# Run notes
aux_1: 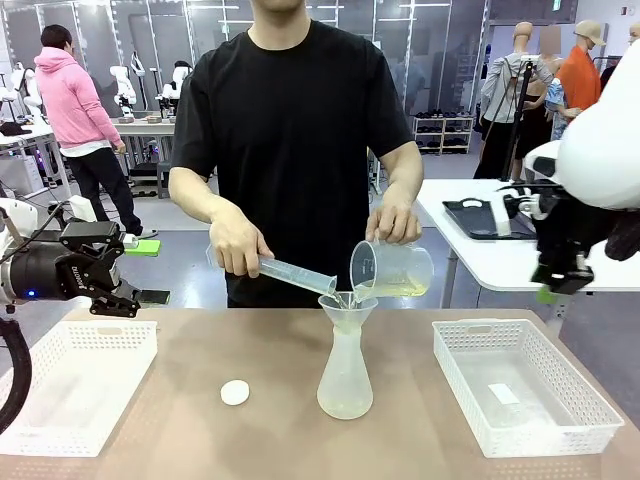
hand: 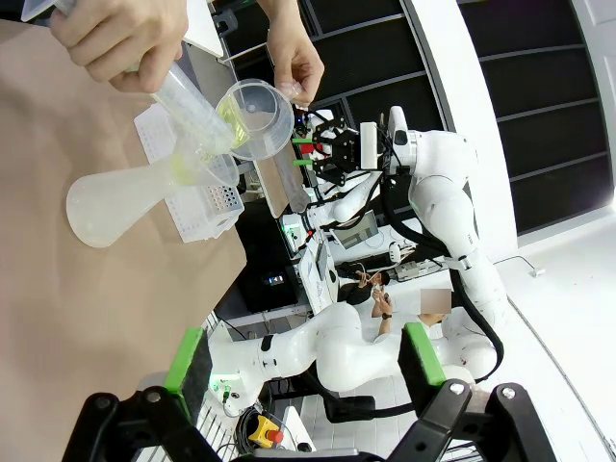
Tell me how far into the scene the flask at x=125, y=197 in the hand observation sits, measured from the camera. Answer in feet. 1.3
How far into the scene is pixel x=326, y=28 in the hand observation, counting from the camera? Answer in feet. 14.0
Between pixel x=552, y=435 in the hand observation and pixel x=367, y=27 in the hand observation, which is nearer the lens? pixel x=552, y=435 in the hand observation
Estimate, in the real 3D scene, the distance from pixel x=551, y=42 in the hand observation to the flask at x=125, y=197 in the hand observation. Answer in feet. 19.0
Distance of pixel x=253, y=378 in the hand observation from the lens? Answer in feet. 2.6
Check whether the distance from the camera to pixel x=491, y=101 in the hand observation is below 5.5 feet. nope
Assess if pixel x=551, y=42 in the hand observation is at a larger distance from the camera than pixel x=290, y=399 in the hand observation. yep
